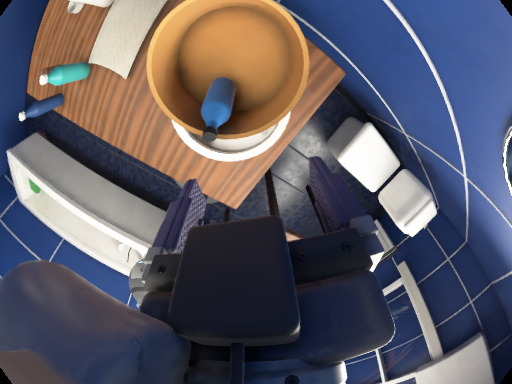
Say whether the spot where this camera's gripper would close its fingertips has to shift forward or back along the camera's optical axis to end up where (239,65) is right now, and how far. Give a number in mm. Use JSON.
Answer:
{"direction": "forward", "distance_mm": 250}

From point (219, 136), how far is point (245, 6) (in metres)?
0.339

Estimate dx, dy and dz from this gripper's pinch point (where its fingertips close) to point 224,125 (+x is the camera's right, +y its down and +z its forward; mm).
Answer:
(-75, -152, 273)

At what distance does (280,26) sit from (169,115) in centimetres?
34.1

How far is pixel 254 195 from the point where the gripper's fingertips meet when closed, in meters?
1.625

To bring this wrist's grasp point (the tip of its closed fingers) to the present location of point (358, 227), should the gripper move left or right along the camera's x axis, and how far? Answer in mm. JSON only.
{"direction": "right", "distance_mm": 51}

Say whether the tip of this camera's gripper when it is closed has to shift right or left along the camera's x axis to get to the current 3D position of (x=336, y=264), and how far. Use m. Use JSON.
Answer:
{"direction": "right", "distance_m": 0.031}

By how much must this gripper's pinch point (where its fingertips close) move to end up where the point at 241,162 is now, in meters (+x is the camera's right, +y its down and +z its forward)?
(-0.051, -0.099, 0.520)

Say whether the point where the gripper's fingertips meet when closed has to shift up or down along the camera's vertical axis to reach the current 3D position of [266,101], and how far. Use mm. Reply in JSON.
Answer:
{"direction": "up", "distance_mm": 245}

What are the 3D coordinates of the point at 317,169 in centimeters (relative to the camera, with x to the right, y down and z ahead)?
(4.4, -1.6, 12.9)

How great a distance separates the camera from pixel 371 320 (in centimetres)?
3.9

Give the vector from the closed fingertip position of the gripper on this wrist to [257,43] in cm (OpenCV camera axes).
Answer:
(0.5, -36.1, 20.6)

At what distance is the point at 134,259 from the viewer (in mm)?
1653

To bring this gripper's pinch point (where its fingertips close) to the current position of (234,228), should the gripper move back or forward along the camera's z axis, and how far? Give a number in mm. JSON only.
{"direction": "back", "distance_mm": 104}

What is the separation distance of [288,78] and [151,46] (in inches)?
13.07

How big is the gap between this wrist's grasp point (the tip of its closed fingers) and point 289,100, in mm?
278

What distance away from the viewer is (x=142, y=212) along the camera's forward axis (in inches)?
56.71

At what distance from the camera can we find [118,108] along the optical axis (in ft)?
1.685

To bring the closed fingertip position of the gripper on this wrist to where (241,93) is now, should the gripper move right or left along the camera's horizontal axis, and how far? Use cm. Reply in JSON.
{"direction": "left", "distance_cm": 3.8}

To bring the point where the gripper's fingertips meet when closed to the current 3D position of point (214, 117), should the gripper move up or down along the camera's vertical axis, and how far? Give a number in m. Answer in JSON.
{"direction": "up", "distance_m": 0.148}
